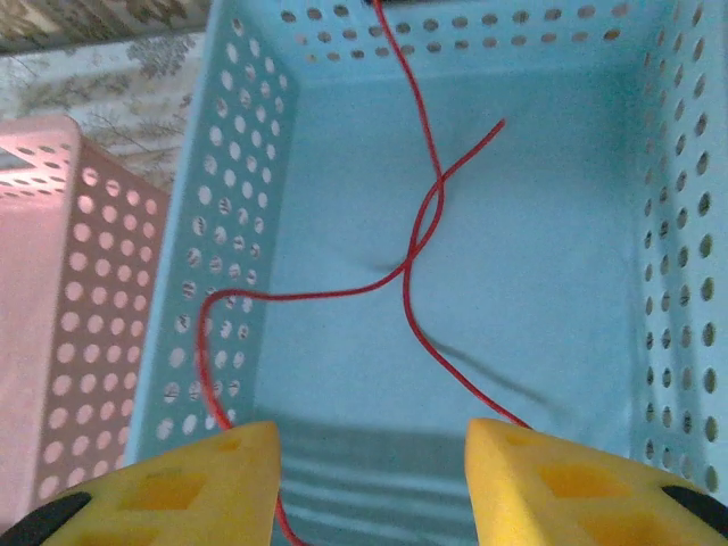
- Next: the spot at pixel 129,383 or the blue basket at 217,205, which is closer to the camera?
- the blue basket at 217,205
- Next: the spot at pixel 686,242 or the spot at pixel 331,480, which is closer to the camera?
- the spot at pixel 686,242
- Next: the spot at pixel 565,317 or the spot at pixel 279,96, which is closer to the camera?
- the spot at pixel 565,317
- Could you work out the distance between the blue basket at 217,205 and the spot at pixel 331,480, in cm?
- about 15.1 centimeters
- Estimate the camera's range to the spot at pixel 238,44. Use cm.
- about 22.0 centimeters
- What's the distance from my viewpoint to the spot at pixel 571,330, in cm?
- about 21.3 centimeters
